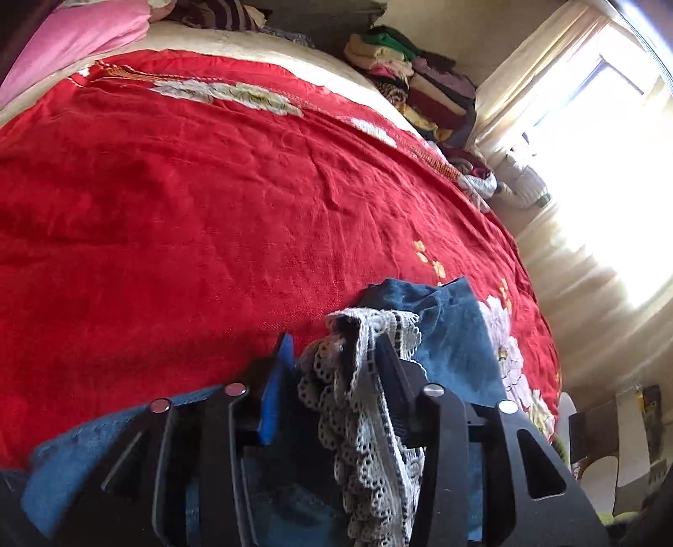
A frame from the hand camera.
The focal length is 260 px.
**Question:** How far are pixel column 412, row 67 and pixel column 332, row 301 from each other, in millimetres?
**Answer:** 1804 mm

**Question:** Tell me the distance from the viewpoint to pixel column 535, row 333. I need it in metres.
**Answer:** 0.341 m

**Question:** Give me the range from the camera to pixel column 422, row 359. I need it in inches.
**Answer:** 5.8 in

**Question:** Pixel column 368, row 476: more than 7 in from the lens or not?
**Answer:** no

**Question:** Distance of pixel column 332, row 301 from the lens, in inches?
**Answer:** 6.3 in

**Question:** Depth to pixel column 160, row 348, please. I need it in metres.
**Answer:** 0.093 m

